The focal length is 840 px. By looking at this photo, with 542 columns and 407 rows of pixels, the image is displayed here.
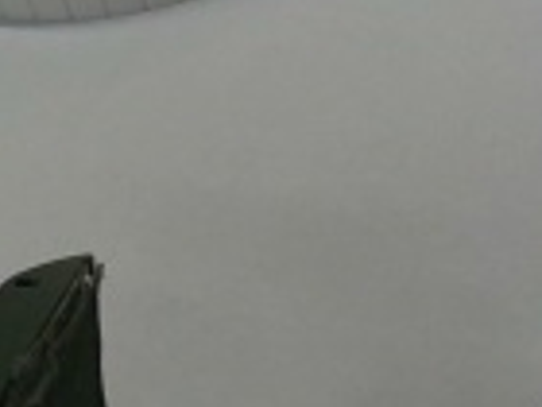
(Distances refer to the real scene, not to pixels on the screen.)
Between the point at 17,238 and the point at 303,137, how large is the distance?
0.222 ft

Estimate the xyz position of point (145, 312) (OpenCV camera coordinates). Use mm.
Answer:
(-25, 22, 167)

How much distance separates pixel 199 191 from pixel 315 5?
68 mm

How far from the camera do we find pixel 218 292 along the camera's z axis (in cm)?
16.9

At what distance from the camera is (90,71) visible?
8.54 inches

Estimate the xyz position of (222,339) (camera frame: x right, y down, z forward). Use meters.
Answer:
(-0.009, 0.026, 0.162)

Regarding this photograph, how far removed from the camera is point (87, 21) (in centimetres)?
23.1

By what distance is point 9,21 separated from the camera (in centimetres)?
23.4

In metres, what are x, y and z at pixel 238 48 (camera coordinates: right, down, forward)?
(-0.008, -0.039, 0.217)

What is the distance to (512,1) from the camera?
8.63 inches

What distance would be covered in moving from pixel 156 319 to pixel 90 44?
9.0 cm

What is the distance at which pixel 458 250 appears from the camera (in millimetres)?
171

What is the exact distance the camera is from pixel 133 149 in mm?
197

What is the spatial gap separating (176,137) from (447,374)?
3.34 inches

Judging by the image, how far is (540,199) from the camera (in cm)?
17.7

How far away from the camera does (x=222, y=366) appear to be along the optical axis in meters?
0.158

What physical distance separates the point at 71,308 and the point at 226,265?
0.087 metres
